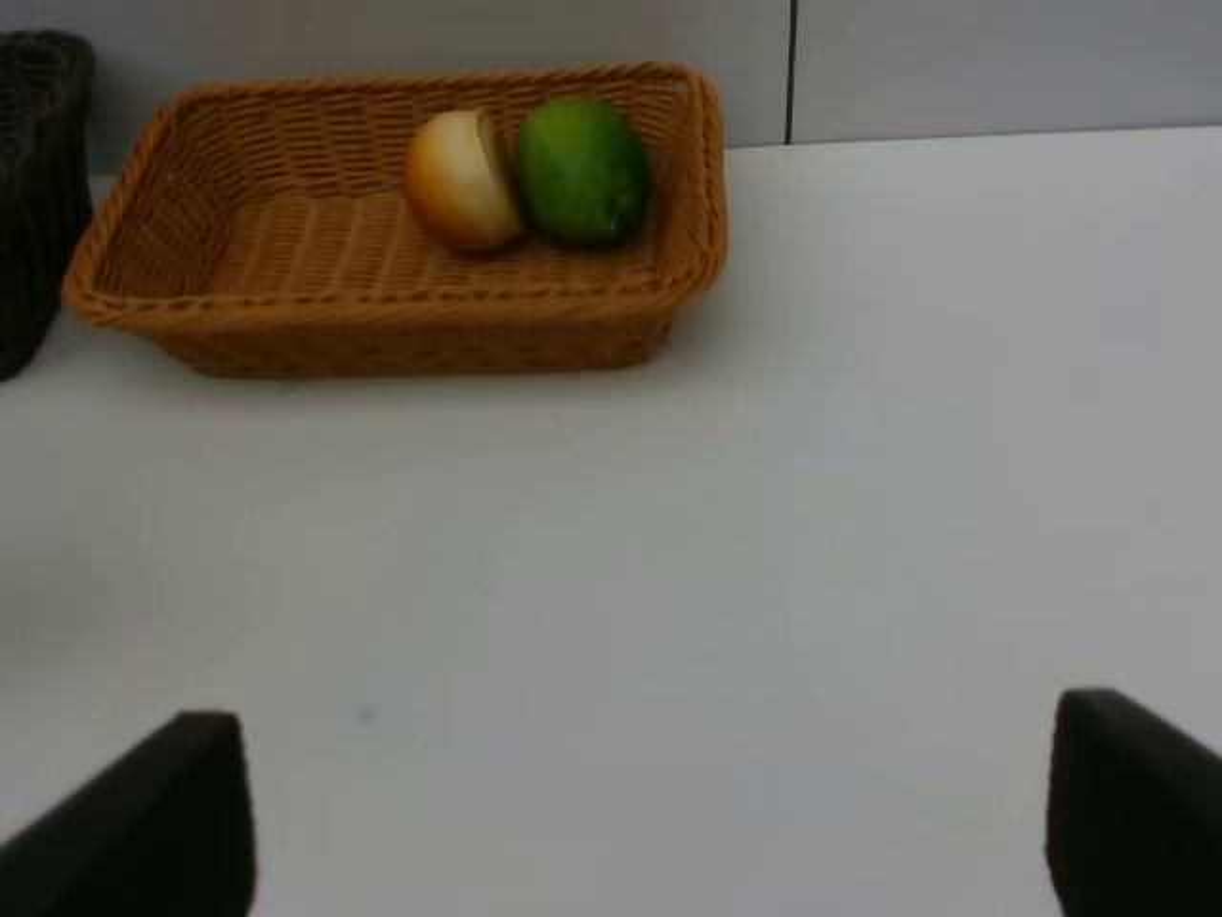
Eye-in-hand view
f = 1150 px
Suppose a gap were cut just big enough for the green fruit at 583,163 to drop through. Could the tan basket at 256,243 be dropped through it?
No.
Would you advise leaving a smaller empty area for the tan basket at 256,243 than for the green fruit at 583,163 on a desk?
No.
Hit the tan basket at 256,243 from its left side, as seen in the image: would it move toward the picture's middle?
Yes.
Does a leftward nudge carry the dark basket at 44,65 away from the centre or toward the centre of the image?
Away from the centre.
